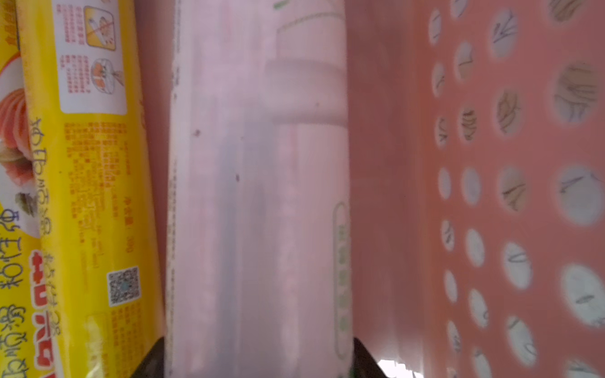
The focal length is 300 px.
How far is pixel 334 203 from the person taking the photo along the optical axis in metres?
0.08

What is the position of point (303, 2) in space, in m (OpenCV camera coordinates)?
(0.000, -0.043, 0.075)

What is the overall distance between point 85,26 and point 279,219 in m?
0.10

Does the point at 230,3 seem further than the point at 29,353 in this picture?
No

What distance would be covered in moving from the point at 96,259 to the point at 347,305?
0.279 feet

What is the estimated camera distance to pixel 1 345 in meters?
0.10

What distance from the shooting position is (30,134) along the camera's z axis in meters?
0.09

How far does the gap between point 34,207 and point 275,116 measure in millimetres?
104

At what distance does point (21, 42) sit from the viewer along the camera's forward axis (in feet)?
0.31

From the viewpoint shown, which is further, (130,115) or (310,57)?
(130,115)

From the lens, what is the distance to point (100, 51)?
0.10m

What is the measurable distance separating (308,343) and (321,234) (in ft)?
0.08

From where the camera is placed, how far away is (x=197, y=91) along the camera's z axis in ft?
0.23

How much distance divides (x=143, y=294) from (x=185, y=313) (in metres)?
0.05

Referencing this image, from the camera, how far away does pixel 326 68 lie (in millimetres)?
79

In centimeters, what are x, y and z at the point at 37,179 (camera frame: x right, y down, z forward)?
(-9.5, -0.3, 9.5)

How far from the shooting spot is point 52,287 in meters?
0.10

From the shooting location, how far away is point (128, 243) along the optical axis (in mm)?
103

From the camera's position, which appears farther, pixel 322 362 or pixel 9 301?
pixel 9 301

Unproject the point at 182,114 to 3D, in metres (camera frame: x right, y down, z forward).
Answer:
(-0.030, -0.017, 0.071)

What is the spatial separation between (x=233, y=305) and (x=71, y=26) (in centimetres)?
10.3
